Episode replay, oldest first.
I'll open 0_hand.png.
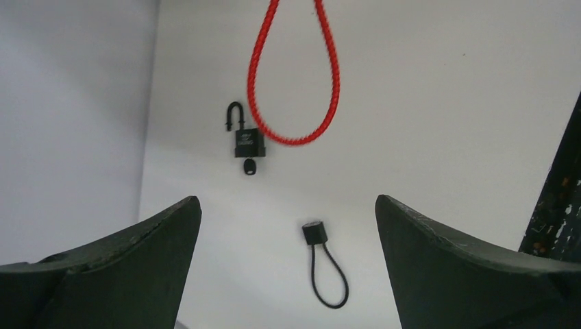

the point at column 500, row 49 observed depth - 33.6cm
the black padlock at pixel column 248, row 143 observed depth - 49.3cm
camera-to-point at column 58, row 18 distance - 48.5cm
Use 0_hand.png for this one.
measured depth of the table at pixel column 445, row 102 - 36.7cm
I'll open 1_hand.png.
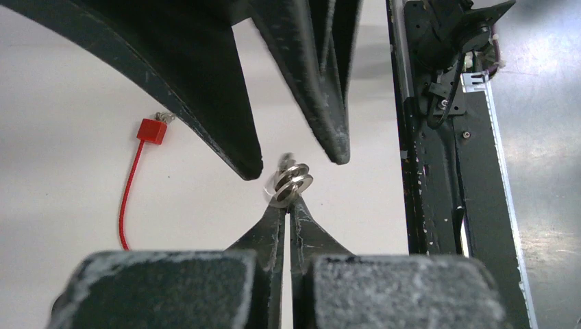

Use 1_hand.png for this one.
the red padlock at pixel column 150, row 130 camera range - 42.3cm
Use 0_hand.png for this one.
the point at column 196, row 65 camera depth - 57.3cm
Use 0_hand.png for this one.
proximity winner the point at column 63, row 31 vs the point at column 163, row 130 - the point at column 63, row 31
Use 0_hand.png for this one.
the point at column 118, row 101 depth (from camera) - 60.3cm
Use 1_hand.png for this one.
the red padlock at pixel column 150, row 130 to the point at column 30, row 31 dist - 28.3cm
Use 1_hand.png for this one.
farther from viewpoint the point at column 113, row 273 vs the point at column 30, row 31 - the point at column 30, row 31
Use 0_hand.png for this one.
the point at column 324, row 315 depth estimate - 47.9cm
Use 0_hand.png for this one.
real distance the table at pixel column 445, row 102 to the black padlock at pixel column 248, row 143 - 29.7cm
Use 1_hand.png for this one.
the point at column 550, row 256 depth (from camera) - 39.2cm
